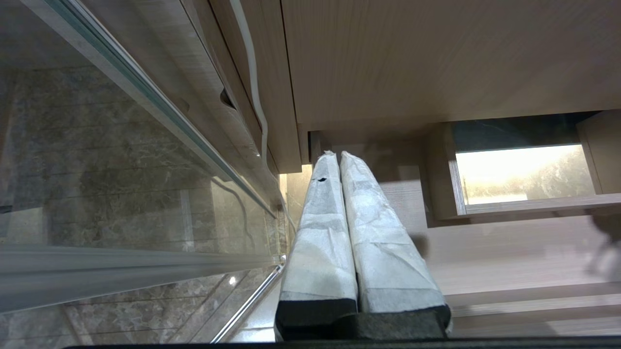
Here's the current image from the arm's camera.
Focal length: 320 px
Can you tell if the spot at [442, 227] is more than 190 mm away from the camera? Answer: yep
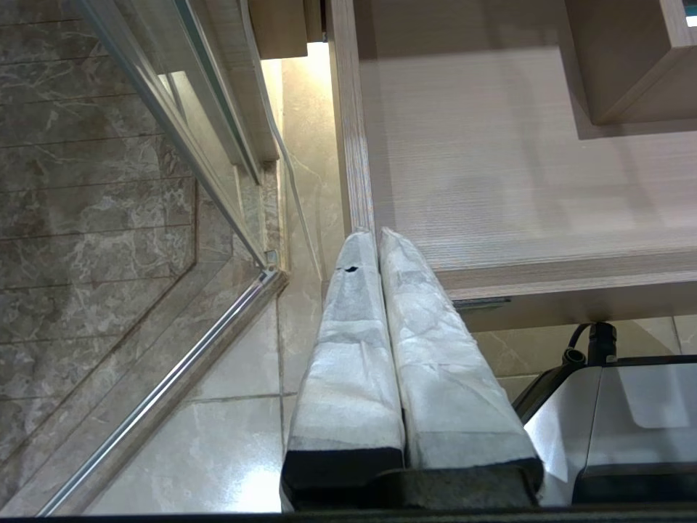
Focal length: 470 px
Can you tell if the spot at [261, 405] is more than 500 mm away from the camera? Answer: nope
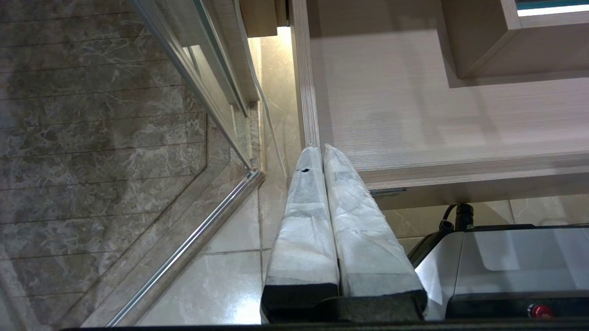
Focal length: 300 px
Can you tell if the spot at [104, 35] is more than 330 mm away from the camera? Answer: yep
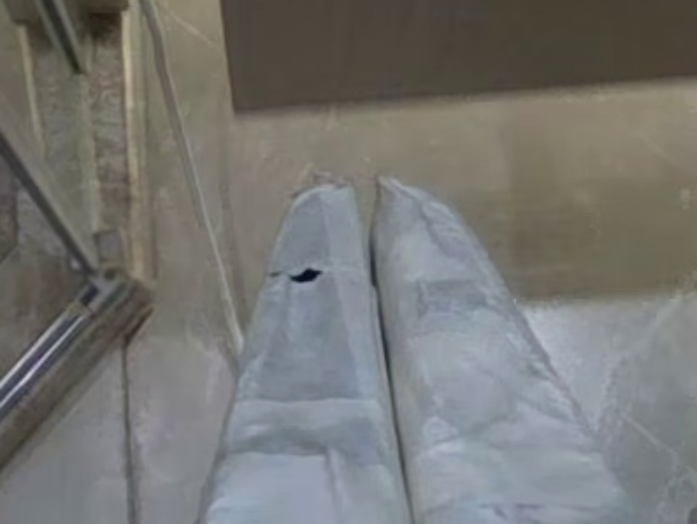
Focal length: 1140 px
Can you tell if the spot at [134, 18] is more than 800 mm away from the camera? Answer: nope
